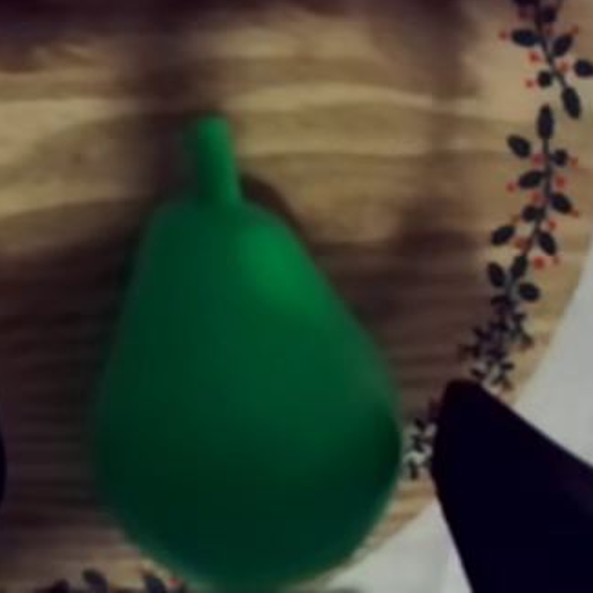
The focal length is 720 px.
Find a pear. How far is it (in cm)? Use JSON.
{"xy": [246, 401], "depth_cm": 11.5}
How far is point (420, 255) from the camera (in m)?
0.166
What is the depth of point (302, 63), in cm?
15.4
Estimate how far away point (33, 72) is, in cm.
14.3
